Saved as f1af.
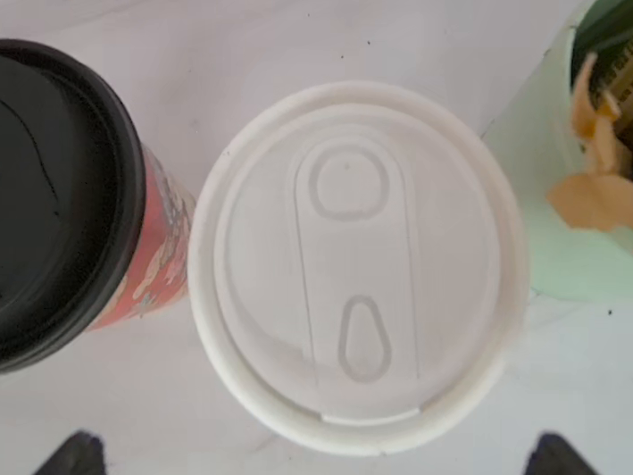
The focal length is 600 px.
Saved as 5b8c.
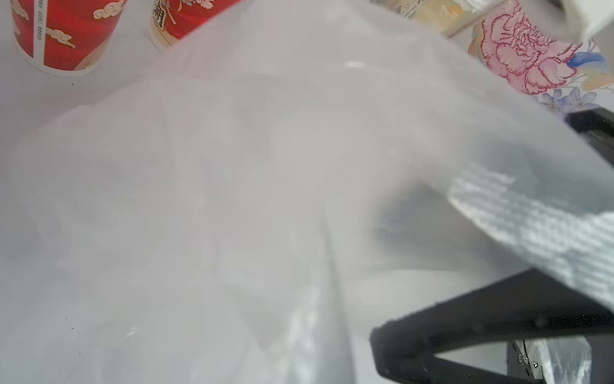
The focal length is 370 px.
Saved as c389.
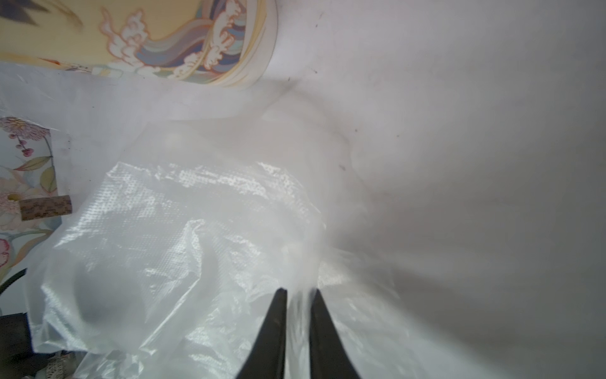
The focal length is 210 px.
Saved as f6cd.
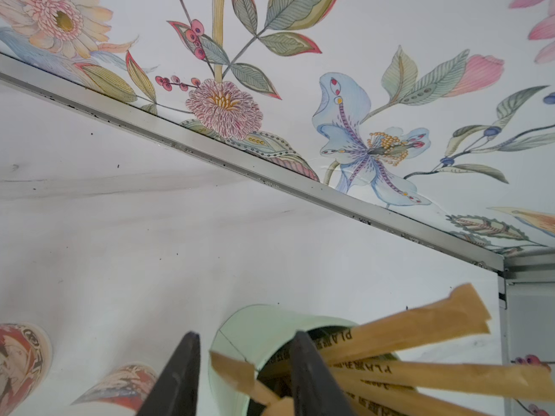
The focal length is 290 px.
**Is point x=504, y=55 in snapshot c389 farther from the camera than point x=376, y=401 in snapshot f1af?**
No.

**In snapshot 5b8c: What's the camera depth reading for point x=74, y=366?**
9.8 inches.

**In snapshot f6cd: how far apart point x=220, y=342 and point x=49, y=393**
5.9 inches.

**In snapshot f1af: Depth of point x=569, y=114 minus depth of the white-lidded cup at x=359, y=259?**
1.0 inches.

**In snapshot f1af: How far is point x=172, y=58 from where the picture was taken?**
13.6 inches.

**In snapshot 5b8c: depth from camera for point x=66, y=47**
10.5 inches.

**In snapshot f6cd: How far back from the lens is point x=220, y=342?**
10.7 inches.

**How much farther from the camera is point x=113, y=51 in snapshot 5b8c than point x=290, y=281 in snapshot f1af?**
7.0 inches.

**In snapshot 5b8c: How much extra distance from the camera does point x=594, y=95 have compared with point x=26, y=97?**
10.5 inches.

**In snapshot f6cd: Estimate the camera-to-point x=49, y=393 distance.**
9.2 inches.

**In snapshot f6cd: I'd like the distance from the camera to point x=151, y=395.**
2.7 inches.

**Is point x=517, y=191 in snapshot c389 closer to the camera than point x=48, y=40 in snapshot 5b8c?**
Yes.

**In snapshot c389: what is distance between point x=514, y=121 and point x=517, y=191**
0.8 inches.

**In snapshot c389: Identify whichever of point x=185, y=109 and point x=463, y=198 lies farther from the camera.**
Point x=185, y=109.

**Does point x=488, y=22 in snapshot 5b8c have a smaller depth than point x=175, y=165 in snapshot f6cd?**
No.

